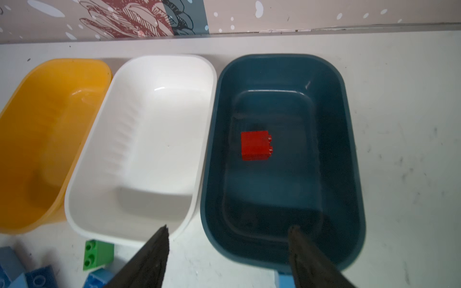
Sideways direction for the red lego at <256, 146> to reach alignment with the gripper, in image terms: left.
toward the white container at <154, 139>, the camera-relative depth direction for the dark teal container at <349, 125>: farther
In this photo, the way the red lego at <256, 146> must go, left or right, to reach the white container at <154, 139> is left.
